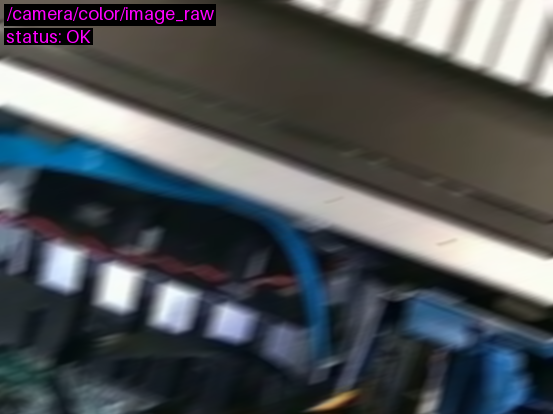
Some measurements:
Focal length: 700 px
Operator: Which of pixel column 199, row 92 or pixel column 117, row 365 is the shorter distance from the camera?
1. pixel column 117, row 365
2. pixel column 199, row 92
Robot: 2.
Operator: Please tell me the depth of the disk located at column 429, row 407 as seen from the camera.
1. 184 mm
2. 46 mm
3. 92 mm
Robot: 1.
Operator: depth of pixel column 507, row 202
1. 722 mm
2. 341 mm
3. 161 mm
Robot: 3.
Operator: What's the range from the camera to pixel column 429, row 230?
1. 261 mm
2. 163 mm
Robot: 2.
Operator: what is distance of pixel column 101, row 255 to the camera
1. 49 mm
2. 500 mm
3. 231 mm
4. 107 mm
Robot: 3.
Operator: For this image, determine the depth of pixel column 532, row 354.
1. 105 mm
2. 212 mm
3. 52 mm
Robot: 2.
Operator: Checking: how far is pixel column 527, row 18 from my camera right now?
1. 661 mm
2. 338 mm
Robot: 2.
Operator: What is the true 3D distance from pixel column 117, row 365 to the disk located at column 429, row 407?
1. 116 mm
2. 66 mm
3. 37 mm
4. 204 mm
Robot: 1.
